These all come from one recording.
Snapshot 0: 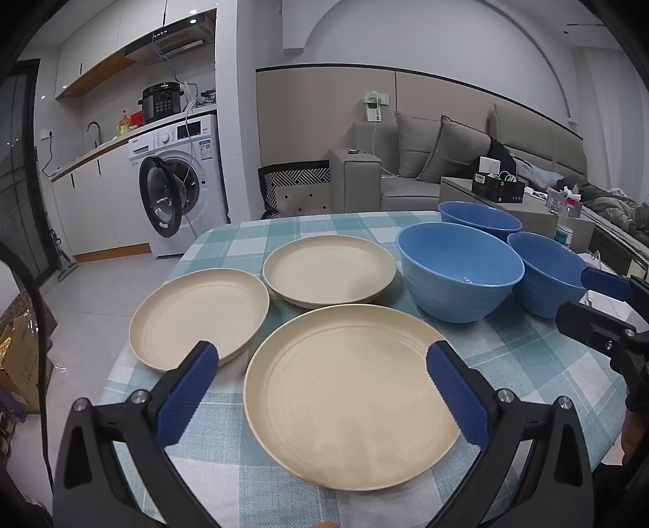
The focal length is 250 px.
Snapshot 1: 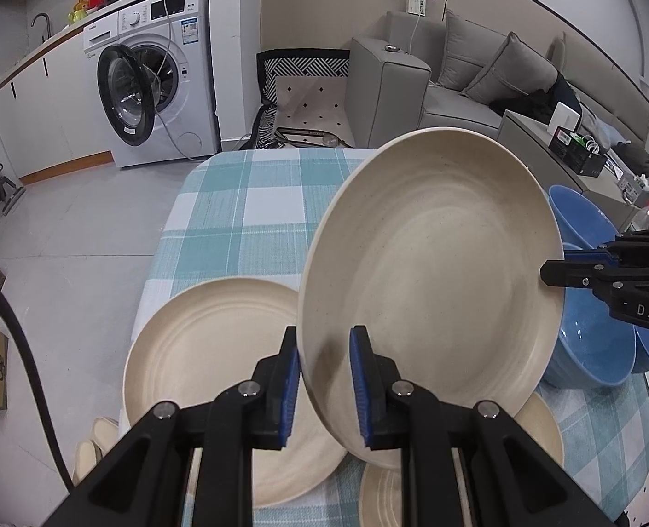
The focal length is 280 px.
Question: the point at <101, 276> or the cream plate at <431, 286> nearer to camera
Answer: the cream plate at <431, 286>

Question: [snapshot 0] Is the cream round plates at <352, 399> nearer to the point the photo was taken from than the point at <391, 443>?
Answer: nope

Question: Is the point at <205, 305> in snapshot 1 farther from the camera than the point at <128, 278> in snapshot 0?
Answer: nope

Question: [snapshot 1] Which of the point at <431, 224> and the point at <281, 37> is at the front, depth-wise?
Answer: the point at <431, 224>

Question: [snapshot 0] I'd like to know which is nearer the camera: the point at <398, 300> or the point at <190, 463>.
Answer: the point at <190, 463>

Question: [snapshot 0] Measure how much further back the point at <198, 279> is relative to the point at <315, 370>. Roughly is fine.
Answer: ~127 mm

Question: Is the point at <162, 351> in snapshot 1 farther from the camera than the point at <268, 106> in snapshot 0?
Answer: nope

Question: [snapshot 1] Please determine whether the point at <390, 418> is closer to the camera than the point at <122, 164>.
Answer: yep

